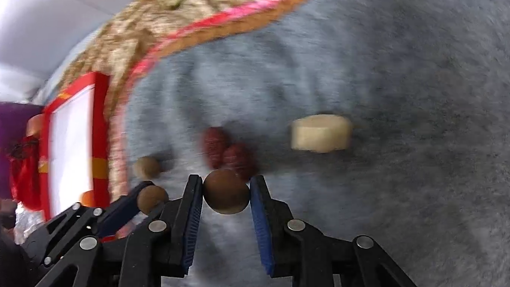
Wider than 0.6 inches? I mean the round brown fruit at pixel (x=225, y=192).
yep
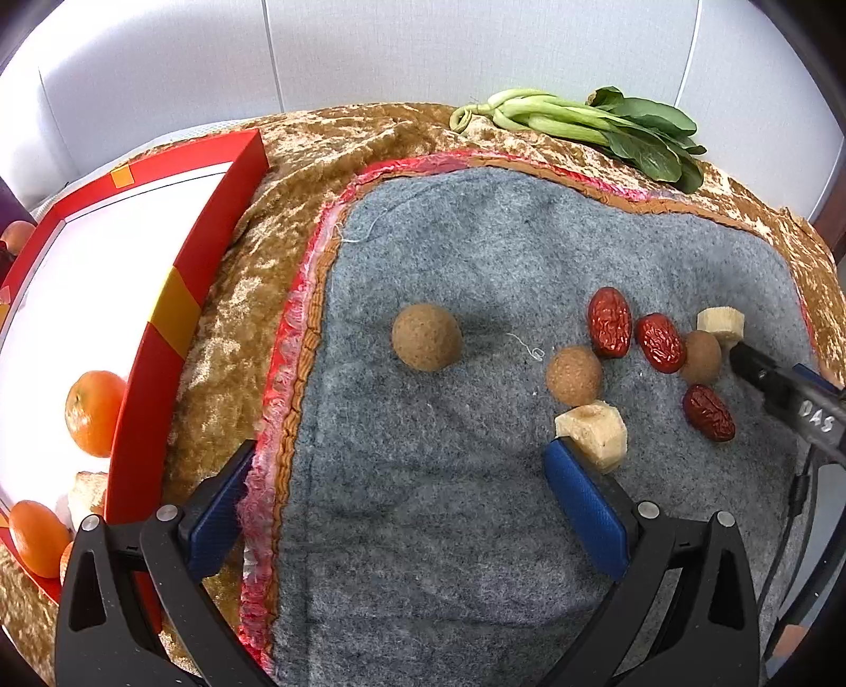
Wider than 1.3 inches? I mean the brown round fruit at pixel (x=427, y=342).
nope
